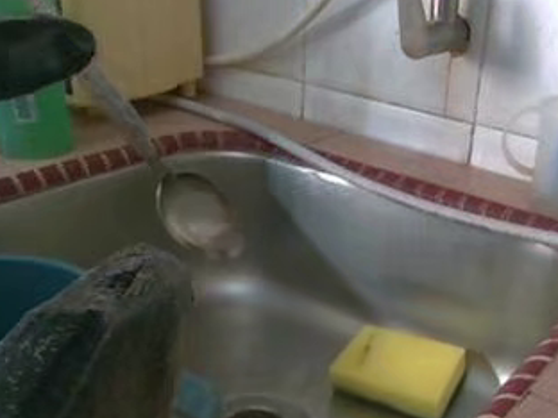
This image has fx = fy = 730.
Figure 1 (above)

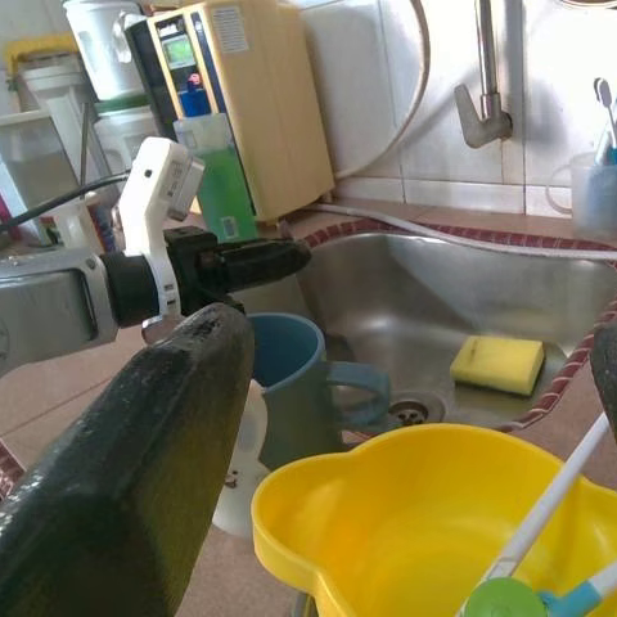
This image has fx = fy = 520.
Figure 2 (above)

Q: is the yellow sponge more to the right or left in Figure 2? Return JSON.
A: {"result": "right"}
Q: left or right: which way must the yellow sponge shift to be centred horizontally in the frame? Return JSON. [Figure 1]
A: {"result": "left"}
